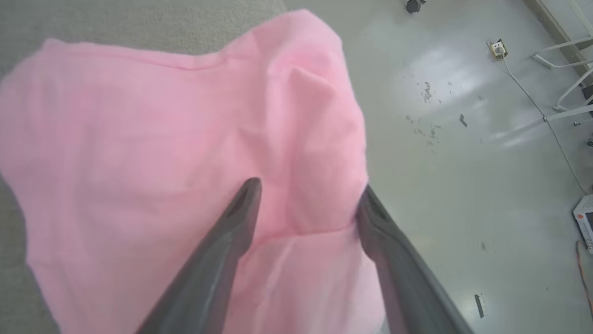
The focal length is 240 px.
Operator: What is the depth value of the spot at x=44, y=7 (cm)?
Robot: about 14.0 centimeters
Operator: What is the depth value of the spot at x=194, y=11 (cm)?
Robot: about 19.6 centimeters
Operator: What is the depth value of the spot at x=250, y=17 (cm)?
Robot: about 22.9 centimeters
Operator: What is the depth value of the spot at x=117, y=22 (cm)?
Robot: about 16.0 centimeters
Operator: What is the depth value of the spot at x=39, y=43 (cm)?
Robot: about 13.2 centimeters
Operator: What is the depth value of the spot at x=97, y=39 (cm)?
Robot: about 15.0 centimeters
